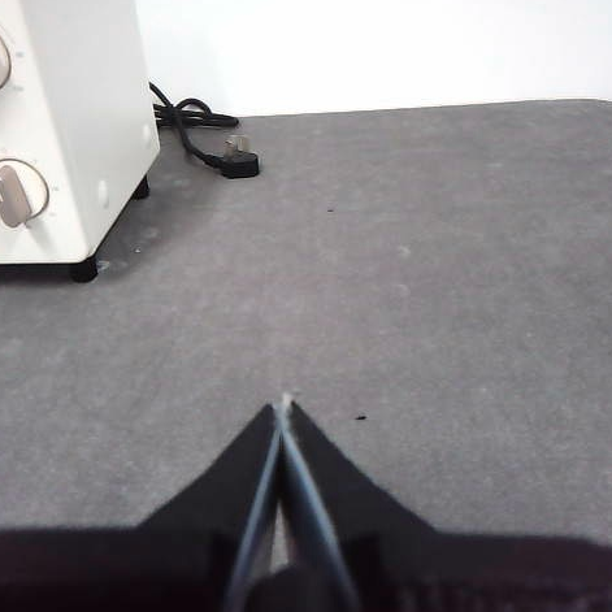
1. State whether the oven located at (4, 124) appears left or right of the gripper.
Left.
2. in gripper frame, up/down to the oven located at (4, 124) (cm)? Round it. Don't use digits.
Up five centimetres.
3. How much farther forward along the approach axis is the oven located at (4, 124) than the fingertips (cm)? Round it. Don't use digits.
Twenty-two centimetres.
